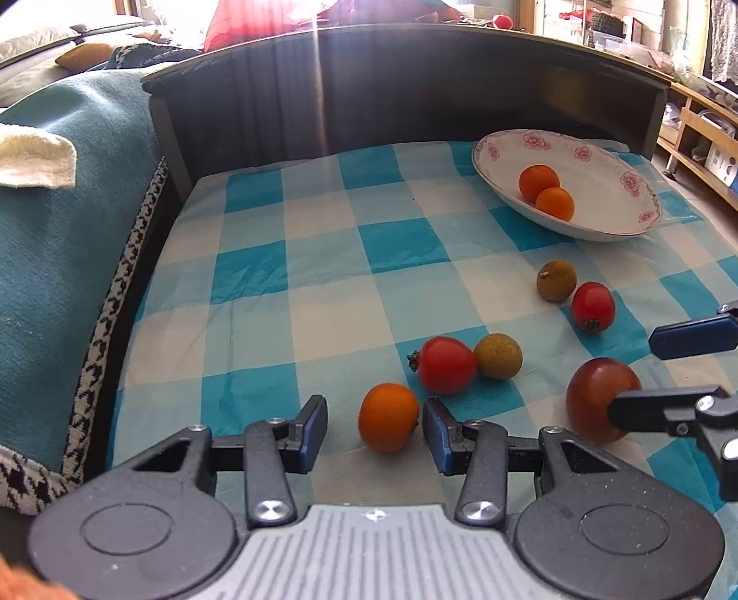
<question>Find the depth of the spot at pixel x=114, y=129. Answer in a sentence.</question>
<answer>The camera is separated from the spot at pixel x=114, y=129 by 20.9 cm.</answer>
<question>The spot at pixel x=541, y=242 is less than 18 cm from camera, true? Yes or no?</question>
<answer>No.</answer>
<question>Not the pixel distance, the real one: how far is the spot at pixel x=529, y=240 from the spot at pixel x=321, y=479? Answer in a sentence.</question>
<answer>The straight-line distance between the spot at pixel x=529, y=240 and the spot at pixel x=321, y=479 is 21.7 cm.</answer>
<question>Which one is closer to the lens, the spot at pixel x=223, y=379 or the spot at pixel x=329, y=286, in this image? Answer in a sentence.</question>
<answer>Depth-wise, of the spot at pixel x=223, y=379 and the spot at pixel x=329, y=286, the nearer is the spot at pixel x=223, y=379.</answer>
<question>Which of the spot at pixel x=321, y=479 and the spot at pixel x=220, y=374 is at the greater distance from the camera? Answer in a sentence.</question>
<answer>When the spot at pixel x=321, y=479 and the spot at pixel x=220, y=374 are compared by camera distance, the farther is the spot at pixel x=220, y=374.</answer>
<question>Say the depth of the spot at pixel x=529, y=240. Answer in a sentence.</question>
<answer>The camera is separated from the spot at pixel x=529, y=240 by 24.8 cm.</answer>
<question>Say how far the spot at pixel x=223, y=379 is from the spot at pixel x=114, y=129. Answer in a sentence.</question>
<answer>Measured in 3D, the distance from the spot at pixel x=223, y=379 to the spot at pixel x=114, y=129 is 22.5 cm.</answer>
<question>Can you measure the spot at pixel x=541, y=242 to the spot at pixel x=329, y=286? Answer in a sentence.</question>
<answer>The vector from the spot at pixel x=541, y=242 to the spot at pixel x=329, y=286 has a length of 16.0 cm.</answer>
